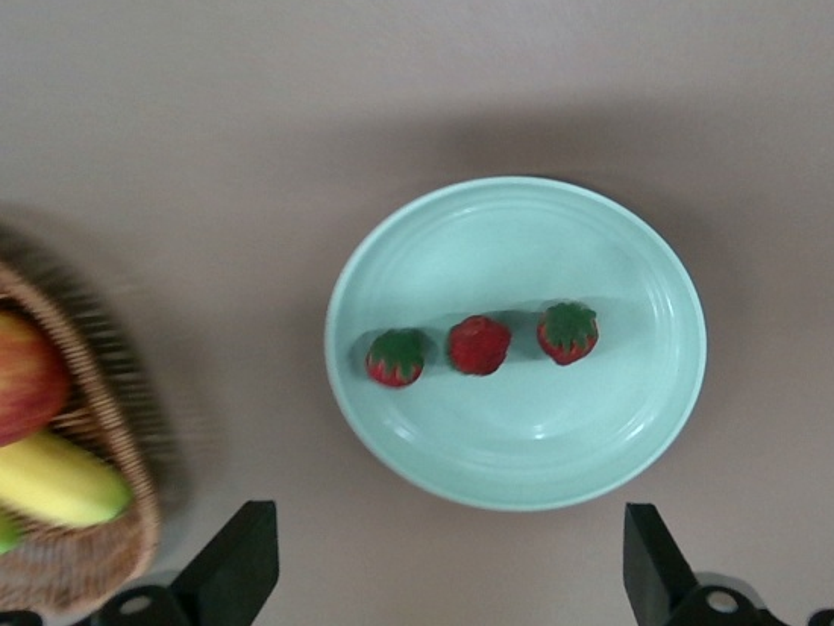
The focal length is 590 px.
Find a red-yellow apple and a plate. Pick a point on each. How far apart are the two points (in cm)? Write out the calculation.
Red-yellow apple: at (25, 376), depth: about 29.9 cm
Plate: at (516, 234), depth: about 29.8 cm
Offset across the image: about 26.2 cm
Depth offset = 29.9 - 29.8 = 0.1 cm
Straight-line distance = sqrt(offset across the image^2 + depth offset^2) = sqrt(26.2^2 + 0.1^2) = 26.2 cm
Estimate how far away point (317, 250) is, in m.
0.31
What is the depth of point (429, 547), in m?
0.39
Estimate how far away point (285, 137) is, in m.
0.29
